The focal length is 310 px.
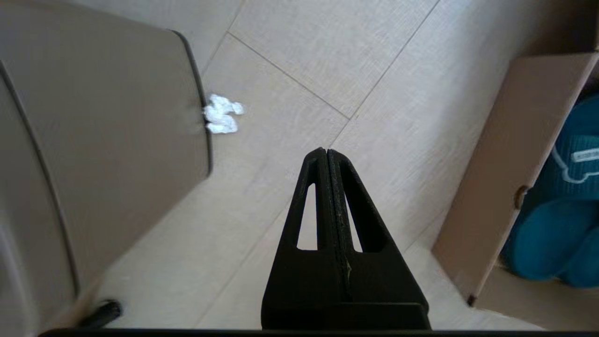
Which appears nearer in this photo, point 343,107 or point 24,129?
point 24,129

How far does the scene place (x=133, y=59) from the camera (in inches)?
11.24

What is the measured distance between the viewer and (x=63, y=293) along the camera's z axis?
0.186 metres

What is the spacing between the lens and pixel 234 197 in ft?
1.605

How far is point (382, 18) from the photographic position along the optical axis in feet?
1.317

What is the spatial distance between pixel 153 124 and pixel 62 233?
0.147 meters

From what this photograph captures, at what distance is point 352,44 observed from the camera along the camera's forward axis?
41.4 cm

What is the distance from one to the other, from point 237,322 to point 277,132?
0.365 metres

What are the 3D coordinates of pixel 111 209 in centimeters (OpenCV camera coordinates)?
(-14.7, 2.9, 23.7)

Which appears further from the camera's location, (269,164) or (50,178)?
(269,164)

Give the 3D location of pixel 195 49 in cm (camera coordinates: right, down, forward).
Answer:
(-14.6, -17.3, 42.5)

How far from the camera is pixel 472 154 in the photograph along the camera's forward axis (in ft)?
1.472

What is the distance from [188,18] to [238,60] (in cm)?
8.5

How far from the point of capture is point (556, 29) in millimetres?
394

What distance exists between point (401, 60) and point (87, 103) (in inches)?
14.51

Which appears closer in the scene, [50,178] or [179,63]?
[50,178]

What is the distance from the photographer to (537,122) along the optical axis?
0.337m

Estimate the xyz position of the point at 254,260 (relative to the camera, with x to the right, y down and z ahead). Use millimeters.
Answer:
(-76, 149, 521)

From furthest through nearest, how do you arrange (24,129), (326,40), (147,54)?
(326,40)
(147,54)
(24,129)

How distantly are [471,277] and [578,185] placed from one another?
17.5 centimetres

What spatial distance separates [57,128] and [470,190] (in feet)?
1.538

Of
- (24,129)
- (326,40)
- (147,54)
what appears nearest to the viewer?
(24,129)

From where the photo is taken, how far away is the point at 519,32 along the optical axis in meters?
0.397
